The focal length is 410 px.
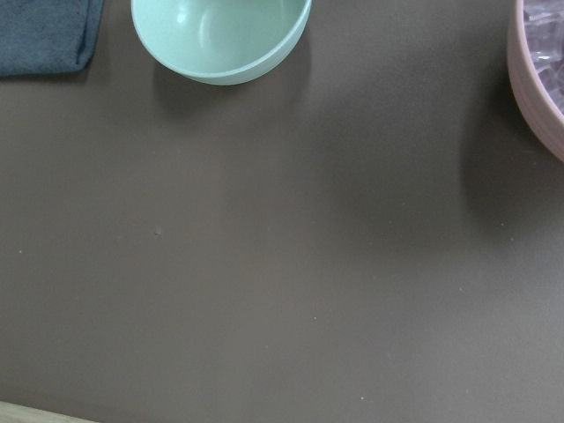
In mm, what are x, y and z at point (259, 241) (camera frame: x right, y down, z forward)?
(-18, 24, 315)

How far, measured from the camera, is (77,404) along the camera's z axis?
12.89 inches

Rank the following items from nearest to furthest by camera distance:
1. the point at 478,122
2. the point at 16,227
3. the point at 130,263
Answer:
the point at 478,122 < the point at 130,263 < the point at 16,227

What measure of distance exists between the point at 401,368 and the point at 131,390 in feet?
0.68

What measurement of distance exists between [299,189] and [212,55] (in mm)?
133

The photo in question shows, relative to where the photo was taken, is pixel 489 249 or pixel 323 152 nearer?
pixel 489 249

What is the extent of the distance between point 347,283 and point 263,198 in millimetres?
91

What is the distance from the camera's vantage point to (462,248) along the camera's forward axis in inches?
11.25

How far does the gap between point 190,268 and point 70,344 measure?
0.396ft

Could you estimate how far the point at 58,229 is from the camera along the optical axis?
0.35 metres

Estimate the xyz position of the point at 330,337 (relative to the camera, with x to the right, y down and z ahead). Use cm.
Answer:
(3.5, 9.3, 29.6)

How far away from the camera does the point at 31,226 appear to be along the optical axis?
35.5 centimetres

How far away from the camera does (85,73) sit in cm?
36.4

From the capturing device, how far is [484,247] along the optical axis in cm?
28.3

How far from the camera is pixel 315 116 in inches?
12.51

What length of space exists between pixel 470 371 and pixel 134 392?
25.0 cm

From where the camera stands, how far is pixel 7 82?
0.38 m

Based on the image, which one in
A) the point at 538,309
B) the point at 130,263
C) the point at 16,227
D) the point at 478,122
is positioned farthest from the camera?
the point at 16,227

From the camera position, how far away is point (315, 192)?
1.019 feet

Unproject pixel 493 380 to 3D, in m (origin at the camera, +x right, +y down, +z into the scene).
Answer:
(0.141, 0.114, 0.272)

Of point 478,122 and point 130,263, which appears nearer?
point 478,122

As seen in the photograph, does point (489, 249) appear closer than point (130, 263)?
Yes

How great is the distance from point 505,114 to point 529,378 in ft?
0.59
